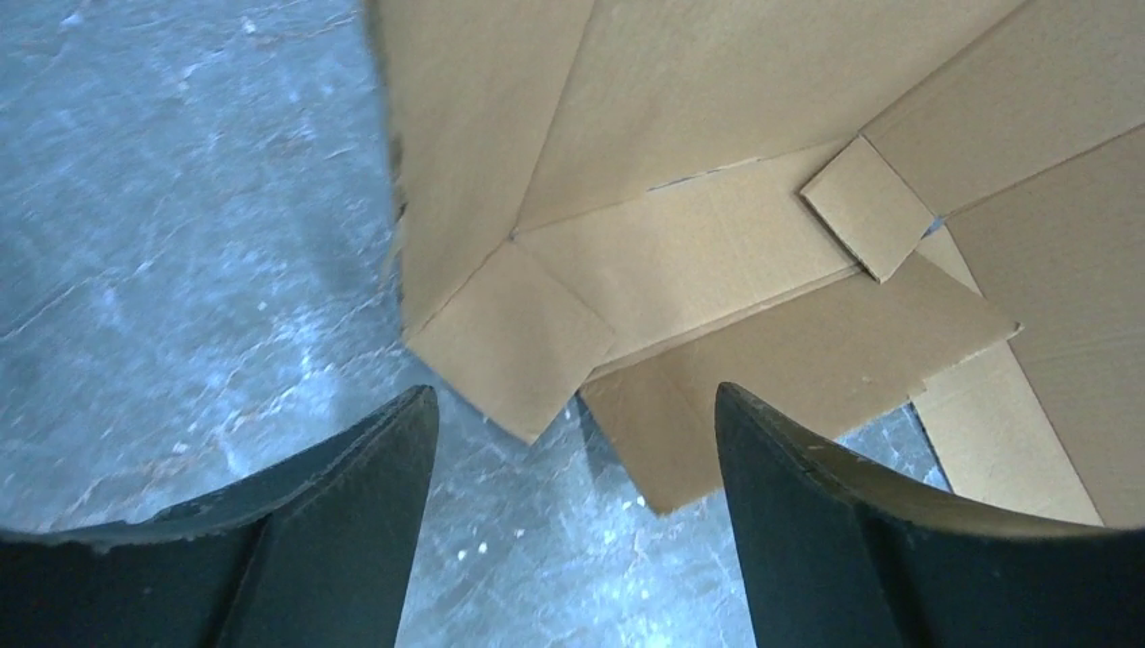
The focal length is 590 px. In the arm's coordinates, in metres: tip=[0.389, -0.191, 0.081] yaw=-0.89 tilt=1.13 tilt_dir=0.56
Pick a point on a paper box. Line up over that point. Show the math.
Paper box: at (681, 165)
Going straight down, the gripper lands at: (533, 416)
Offset right in the picture ≈ 0.055 m
Offset up in the picture ≈ 0.097 m
Picture right, in the arm's axes = (cos(yaw), sin(yaw)) = (cos(-0.89), sin(-0.89)) = (0.629, -0.777)
Picture up, in the arm's axes = (-sin(yaw), cos(yaw)) = (0.777, 0.629)
Move = offset right · picture right + offset up · picture up = 0.055 · (0.629, -0.777) + 0.097 · (0.777, 0.629) = (0.110, 0.018) m
New position = tip + move = (0.389, -0.191) + (0.110, 0.018) = (0.499, -0.173) m
Length of the move = √(0.110² + 0.018²) = 0.111 m
Lined up already (within 0.02 m)? 0.111 ≥ 0.02, so no
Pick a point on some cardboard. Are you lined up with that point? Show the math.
Cardboard: at (860, 196)
Going straight down, the gripper lands at: (533, 416)
Offset right in the picture ≈ 0.149 m
Offset up in the picture ≈ 0.100 m
Picture right, in the arm's axes = (cos(yaw), sin(yaw)) = (cos(-0.89), sin(-0.89)) = (0.629, -0.777)
Picture up, in the arm's axes = (-sin(yaw), cos(yaw)) = (0.777, 0.629)
Move = offset right · picture right + offset up · picture up = 0.149 · (0.629, -0.777) + 0.100 · (0.777, 0.629) = (0.171, -0.053) m
New position = tip + move = (0.389, -0.191) + (0.171, -0.053) = (0.560, -0.244) m
Length of the move = √(0.171² + (-0.053)²) = 0.179 m
Lined up (within 0.02 m)? 0.179 ≥ 0.02, so no
